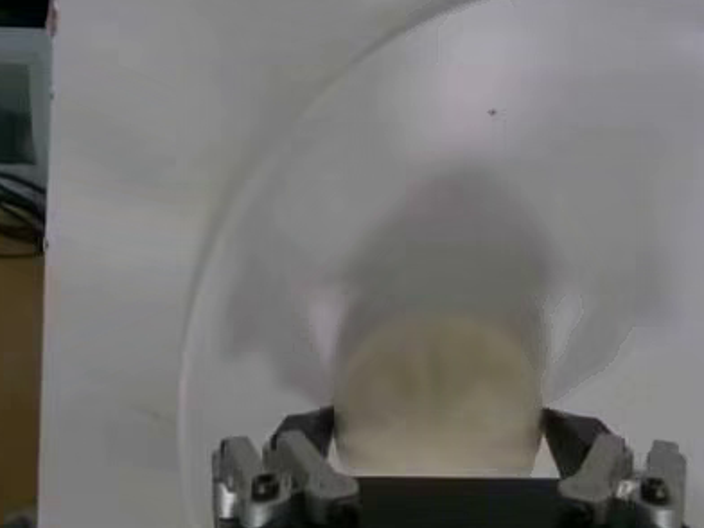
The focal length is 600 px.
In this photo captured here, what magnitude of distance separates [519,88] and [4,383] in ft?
3.728

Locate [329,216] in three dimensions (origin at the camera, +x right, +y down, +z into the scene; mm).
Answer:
(-8, -18, 236)

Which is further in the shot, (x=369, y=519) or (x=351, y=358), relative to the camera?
(x=351, y=358)

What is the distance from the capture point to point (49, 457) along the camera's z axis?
256 millimetres

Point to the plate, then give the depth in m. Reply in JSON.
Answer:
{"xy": [694, 220], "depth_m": 0.233}

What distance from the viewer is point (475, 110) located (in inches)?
9.21

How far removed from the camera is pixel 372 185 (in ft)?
0.775

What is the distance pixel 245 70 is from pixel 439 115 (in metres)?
0.084

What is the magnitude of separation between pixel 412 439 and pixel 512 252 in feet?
0.284

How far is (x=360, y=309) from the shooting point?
0.792 feet

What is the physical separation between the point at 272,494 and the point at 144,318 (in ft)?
0.434

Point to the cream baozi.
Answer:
(433, 381)

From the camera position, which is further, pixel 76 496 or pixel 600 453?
pixel 76 496

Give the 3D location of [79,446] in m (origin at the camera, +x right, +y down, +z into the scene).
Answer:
(-0.112, 0.076, 0.256)

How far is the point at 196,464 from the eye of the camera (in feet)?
0.774

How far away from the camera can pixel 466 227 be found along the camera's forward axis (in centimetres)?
24.0

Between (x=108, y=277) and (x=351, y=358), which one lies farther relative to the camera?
(x=108, y=277)

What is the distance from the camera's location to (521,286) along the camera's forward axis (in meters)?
0.239

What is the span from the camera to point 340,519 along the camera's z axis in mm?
146
